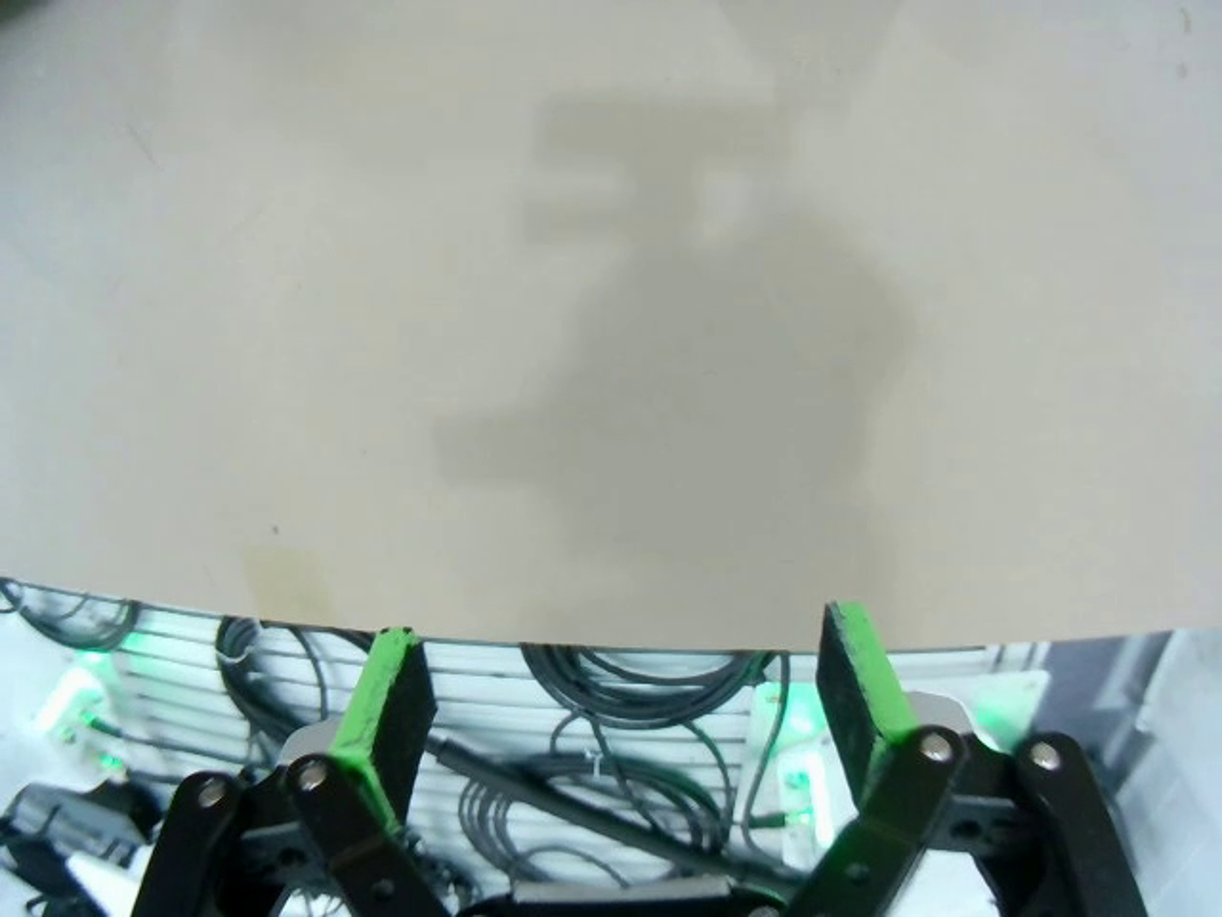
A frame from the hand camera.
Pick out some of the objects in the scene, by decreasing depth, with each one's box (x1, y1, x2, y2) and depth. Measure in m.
1. coiled black cable: [458, 753, 724, 885]; 0.564 m
2. coiled black cable: [216, 617, 372, 745]; 0.513 m
3. coiled black cable: [0, 579, 139, 651]; 0.506 m
4. coiled black cable: [521, 644, 773, 730]; 0.482 m

